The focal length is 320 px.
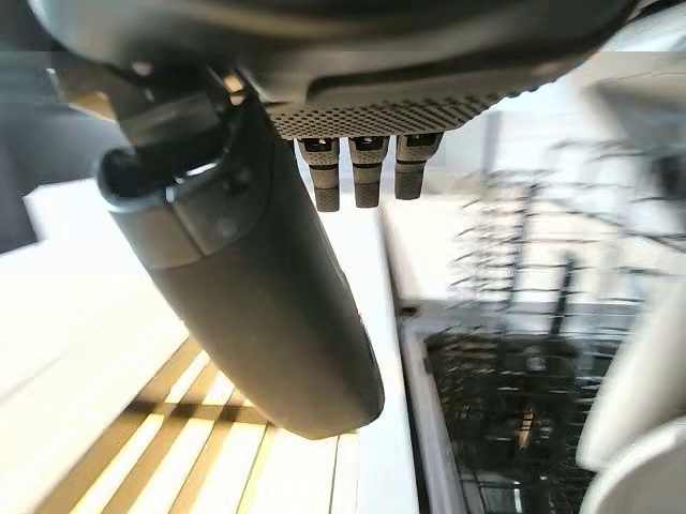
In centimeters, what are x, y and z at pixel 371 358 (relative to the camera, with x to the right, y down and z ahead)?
(0.9, 2.8, 9.9)

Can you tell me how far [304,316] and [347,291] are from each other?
1.7 centimetres

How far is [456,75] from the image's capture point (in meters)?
0.061

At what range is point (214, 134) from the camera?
5.6cm

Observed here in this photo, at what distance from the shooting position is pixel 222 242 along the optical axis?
0.061 meters

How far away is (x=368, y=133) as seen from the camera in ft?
0.303

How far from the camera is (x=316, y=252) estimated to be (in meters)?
0.074

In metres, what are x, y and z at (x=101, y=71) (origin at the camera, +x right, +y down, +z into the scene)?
(-0.037, -0.030, 0.050)

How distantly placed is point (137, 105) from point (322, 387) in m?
0.072

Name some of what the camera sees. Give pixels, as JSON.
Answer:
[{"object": "dark rack wires", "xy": [516, 352]}]

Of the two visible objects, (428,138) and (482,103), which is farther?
(428,138)

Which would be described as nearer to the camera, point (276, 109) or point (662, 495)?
point (276, 109)

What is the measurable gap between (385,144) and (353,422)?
0.347 ft

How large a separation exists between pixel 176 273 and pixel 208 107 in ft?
0.105

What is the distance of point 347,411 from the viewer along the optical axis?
0.095 meters

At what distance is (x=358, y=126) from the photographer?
0.087m

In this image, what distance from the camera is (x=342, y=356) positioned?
0.280ft

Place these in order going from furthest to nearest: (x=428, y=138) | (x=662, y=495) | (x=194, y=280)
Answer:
(x=662, y=495) > (x=428, y=138) > (x=194, y=280)
